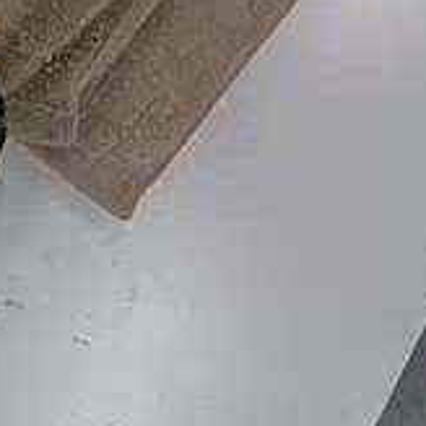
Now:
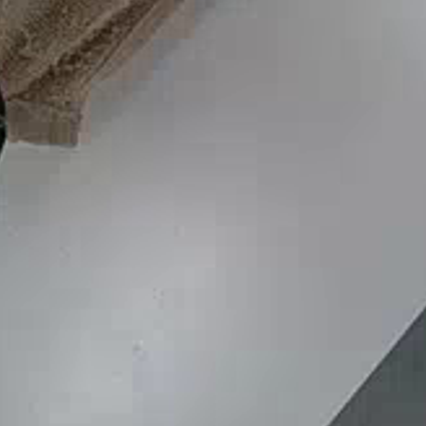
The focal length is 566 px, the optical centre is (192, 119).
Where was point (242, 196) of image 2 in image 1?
[302, 222]
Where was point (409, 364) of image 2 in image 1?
hidden
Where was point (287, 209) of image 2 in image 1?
[335, 226]
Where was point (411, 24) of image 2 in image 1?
[405, 61]
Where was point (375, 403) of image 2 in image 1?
hidden
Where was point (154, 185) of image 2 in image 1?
[237, 227]
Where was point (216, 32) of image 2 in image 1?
[269, 94]
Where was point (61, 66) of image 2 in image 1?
moved
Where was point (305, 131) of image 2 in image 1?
[341, 160]
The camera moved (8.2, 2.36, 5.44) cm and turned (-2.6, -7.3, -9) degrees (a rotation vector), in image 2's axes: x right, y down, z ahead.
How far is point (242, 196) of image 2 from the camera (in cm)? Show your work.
In image 1: (302, 222)
Lens distortion: small
With the camera's turn undone = (302, 222) rotated by (2.6, 7.3, 9) degrees = (361, 221)
Shift in x = 361 - 242 = 119 px
Pixels from centre = 361 - 192 = 169 px
Depth = (focal length * move right - pixels from centre * move ahead) / shift = (566 * 8.2 - 169 * 5.44) / 119 = (4641.2 - 919.36) / 119 = 3721.84 / 119 = 31.3 cm
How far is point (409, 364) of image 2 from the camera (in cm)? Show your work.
In image 1: hidden, so can't triangulate
Depth ≈ 161.8 cm
